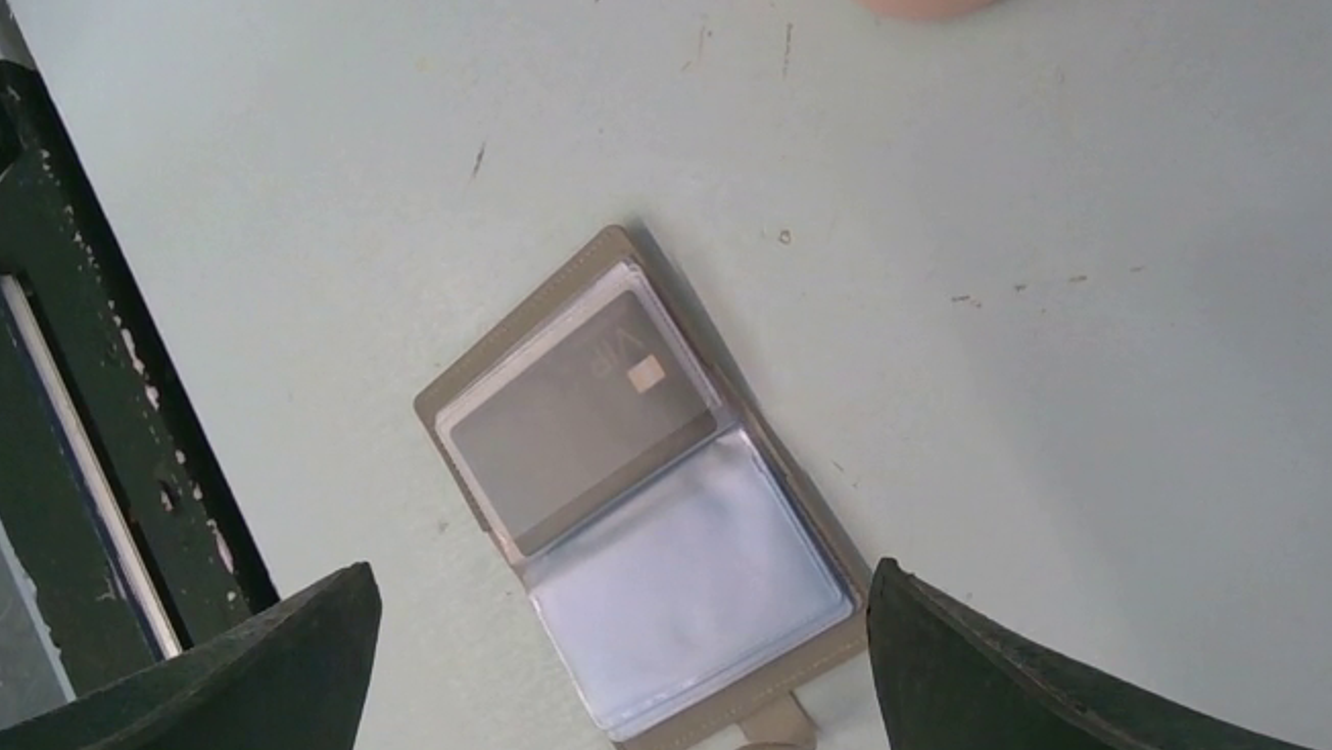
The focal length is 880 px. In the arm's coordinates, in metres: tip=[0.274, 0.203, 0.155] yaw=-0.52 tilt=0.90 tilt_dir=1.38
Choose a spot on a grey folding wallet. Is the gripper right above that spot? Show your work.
Grey folding wallet: pixel (644, 507)
Spot straight below the gripper: (781, 516)
Error right in the image ≈ -0.044 m
Error up in the image ≈ 0.001 m
Image right, in the arm's axes = (cos(yaw), sin(yaw)) = (cos(-0.52), sin(-0.52)) = (0.868, -0.497)
Image up, in the arm's axes = (-sin(yaw), cos(yaw)) = (0.497, 0.868)
Move = error right × image right + error up × image up = -0.044 × (0.868, -0.497) + 0.001 × (0.497, 0.868) = (-0.038, 0.023) m
Target = tip + move = (0.274, 0.203) + (-0.038, 0.023) = (0.236, 0.226) m
Length of the move = √((-0.038)² + 0.023²) = 0.044 m
Lined up (within 0.02 m)? 0.044 ≥ 0.02, so no
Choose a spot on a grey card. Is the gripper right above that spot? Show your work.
Grey card: pixel (583, 415)
Spot straight below the gripper: (781, 516)
Error right in the image ≈ -0.066 m
Error up in the image ≈ 0.031 m
Image right, in the arm's axes = (cos(yaw), sin(yaw)) = (cos(-0.52), sin(-0.52)) = (0.868, -0.497)
Image up, in the arm's axes = (-sin(yaw), cos(yaw)) = (0.497, 0.868)
Move = error right × image right + error up × image up = -0.066 × (0.868, -0.497) + 0.031 × (0.497, 0.868) = (-0.042, 0.060) m
Target = tip + move = (0.274, 0.203) + (-0.042, 0.060) = (0.232, 0.263) m
Length of the move = √((-0.042)² + 0.060²) = 0.073 m
Lined up (within 0.02 m)? 0.073 ≥ 0.02, so no
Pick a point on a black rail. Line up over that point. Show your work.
Black rail: pixel (62, 405)
Spot straight below the gripper: (781, 516)
Error right in the image ≈ -0.335 m
Error up in the image ≈ 0.038 m
Image right, in the arm's axes = (cos(yaw), sin(yaw)) = (cos(-0.52), sin(-0.52)) = (0.868, -0.497)
Image up, in the arm's axes = (-sin(yaw), cos(yaw)) = (0.497, 0.868)
Move = error right × image right + error up × image up = -0.335 × (0.868, -0.497) + 0.038 × (0.497, 0.868) = (-0.272, 0.199) m
Target = tip + move = (0.274, 0.203) + (-0.272, 0.199) = (0.002, 0.402) m
Length of the move = √((-0.272)² + 0.199²) = 0.337 m
Already lined up (within 0.02 m)? 0.337 ≥ 0.02, so no
